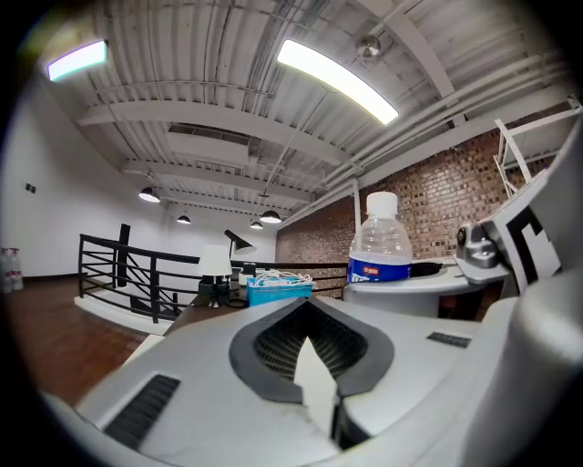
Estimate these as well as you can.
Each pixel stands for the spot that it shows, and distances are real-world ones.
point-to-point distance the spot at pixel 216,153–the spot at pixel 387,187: 2.75 m
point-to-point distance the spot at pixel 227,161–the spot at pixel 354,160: 2.19 m
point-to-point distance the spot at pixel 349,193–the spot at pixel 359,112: 1.47 m
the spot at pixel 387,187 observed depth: 1.84 m
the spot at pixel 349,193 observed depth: 2.58 m
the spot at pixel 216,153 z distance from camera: 1.84 m
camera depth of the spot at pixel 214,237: 4.59 m
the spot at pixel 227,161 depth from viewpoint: 2.20 m
